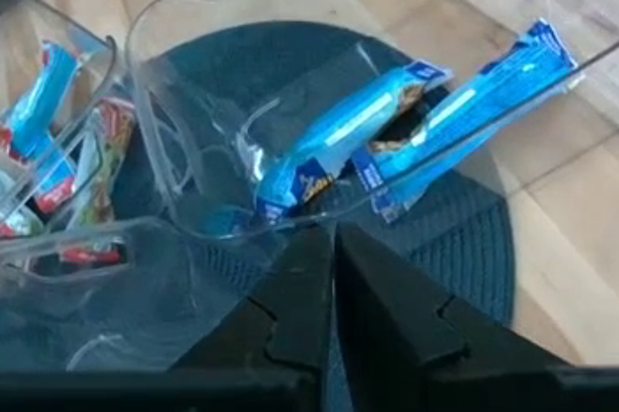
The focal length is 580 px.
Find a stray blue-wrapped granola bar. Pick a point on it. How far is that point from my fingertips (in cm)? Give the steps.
Where the fingertips would meet: pixel (341, 254), depth ~ 10.9 cm
Stray blue-wrapped granola bar: pixel (512, 85), depth ~ 29.8 cm
Forward = object depth - fingertip depth = 29.8 - 10.9 = 18.9 cm
Right of the fingertips ~ 10.7 cm
Down from the fingertips ~ -5.5 cm
Straight-line distance = sqrt(forward**2 + right**2 + down**2) = sqrt(18.9**2 + 10.7**2 + (-5.5)**2) = 22.4 cm
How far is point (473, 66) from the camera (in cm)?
34.6
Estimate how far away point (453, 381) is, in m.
0.056
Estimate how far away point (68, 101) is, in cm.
47.5
